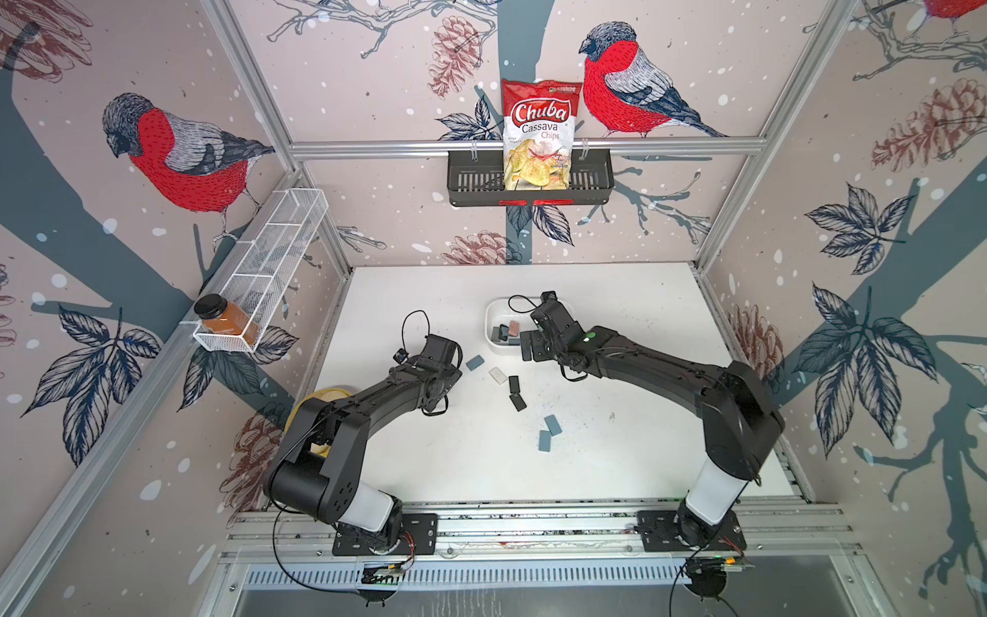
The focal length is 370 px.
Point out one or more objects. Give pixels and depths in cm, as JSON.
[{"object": "blue eraser", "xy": [553, 425], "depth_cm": 89.3}, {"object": "Chuba cassava chips bag", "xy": [538, 117], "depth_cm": 86.5}, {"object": "white eraser", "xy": [496, 374], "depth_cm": 97.6}, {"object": "dark grey eraser", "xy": [517, 402], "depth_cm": 92.5}, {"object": "blue eraser", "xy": [476, 361], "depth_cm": 99.8}, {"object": "orange spice jar black lid", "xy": [218, 314], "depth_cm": 60.2}]
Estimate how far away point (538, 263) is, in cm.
127.8
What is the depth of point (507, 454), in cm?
85.6
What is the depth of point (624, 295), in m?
1.161
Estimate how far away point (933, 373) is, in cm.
60.3
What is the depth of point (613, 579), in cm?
70.2
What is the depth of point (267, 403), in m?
0.884
